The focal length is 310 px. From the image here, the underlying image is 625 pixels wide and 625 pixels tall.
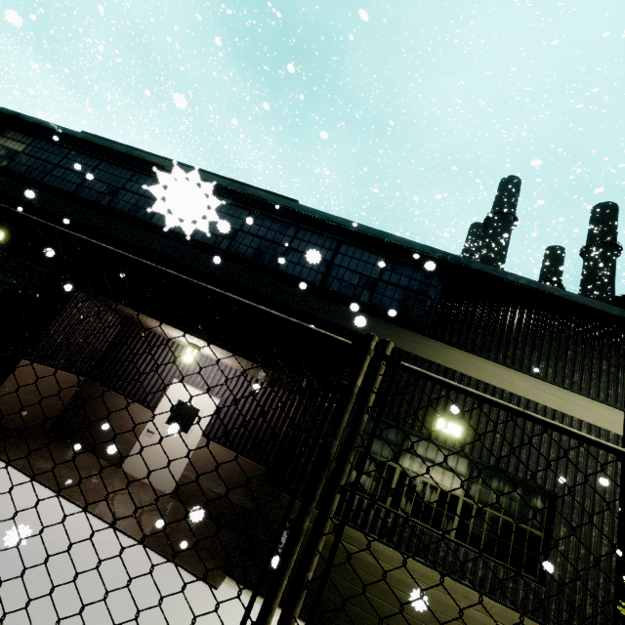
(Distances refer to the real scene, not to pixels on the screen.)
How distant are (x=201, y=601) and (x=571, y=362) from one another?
7975mm

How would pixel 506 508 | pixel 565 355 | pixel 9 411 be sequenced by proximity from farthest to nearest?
pixel 9 411 → pixel 565 355 → pixel 506 508

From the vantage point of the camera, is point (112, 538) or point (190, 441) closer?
point (112, 538)

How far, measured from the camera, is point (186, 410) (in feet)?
27.6

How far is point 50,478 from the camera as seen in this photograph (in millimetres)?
5809

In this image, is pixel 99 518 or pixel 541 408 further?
pixel 541 408

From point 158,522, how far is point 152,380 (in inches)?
175

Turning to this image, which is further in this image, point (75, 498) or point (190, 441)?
point (190, 441)

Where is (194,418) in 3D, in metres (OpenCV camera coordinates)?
(-3.14, 2.82, 8.33)

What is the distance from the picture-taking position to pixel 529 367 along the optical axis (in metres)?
6.58

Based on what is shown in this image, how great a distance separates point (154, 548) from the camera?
5.13 metres

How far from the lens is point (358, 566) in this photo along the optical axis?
210 inches

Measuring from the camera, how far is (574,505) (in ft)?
18.4

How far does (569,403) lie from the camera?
20.6 ft

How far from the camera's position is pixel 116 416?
8336mm

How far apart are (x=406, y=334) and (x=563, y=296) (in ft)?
12.1

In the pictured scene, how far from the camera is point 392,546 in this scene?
17.7 ft

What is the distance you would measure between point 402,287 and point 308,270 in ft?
7.73

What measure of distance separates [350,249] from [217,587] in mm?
7127

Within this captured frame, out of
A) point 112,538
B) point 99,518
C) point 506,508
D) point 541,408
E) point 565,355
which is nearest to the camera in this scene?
point 112,538

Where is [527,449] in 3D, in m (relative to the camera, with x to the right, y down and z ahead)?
(4.12, 2.62, 5.97)

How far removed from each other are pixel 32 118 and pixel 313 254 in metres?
12.6

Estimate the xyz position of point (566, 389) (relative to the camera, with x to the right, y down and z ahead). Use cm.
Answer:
(516, 156, 634)
